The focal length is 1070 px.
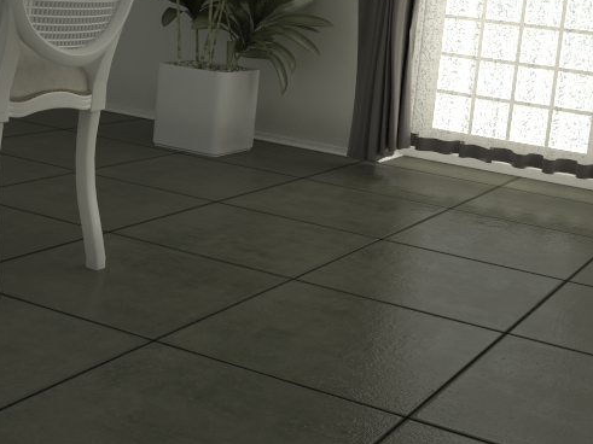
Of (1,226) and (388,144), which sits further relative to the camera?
(388,144)

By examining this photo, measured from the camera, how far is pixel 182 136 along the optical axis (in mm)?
4449

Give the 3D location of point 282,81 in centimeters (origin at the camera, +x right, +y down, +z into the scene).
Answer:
(-6, -60, 453)

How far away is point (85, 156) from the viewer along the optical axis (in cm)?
268

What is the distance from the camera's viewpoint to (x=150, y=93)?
17.1 feet

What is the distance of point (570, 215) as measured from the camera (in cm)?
398

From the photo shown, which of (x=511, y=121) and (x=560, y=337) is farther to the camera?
(x=511, y=121)

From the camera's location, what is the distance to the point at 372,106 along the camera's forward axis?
4280 mm

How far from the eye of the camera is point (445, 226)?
142 inches

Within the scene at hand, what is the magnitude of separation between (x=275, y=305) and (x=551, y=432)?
80cm

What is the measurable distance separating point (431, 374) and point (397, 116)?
2.12 metres

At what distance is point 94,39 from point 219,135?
6.11 ft

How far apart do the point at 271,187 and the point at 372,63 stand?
760 millimetres

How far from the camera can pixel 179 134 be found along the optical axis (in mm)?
4454

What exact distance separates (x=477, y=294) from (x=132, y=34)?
2.89 m

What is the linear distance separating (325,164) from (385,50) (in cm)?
57

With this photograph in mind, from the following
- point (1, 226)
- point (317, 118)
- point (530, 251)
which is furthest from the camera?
point (317, 118)

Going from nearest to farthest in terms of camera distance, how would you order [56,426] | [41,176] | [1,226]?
[56,426], [1,226], [41,176]

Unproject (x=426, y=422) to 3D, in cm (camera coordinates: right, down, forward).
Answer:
(24, 37, 205)

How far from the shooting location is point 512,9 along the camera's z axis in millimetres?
4225

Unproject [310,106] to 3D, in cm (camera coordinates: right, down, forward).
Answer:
(7, -52, 480)

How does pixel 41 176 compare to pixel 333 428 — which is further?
pixel 41 176

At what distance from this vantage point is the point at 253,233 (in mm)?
3270
